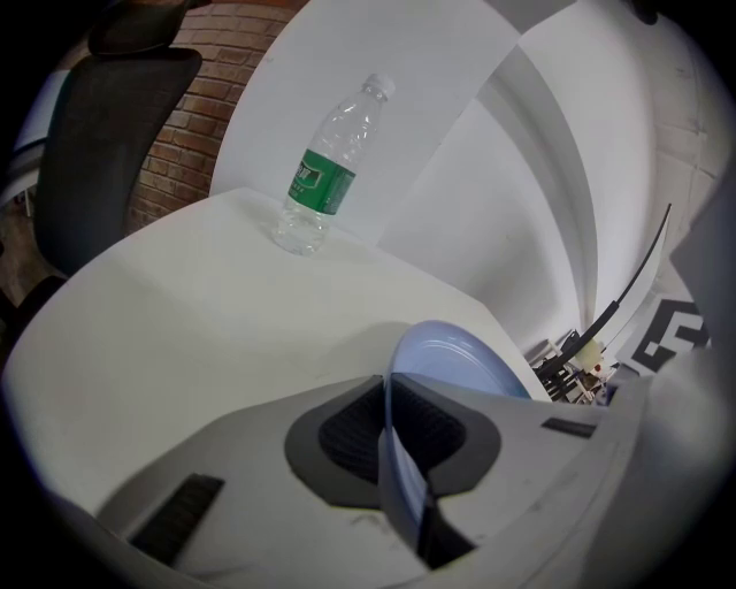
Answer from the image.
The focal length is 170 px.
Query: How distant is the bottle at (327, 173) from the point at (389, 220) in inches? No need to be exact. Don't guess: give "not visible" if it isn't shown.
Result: 9in
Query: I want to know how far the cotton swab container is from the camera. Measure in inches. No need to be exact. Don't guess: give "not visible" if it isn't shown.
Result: not visible
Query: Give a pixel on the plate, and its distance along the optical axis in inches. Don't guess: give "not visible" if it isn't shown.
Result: (460, 357), 8in
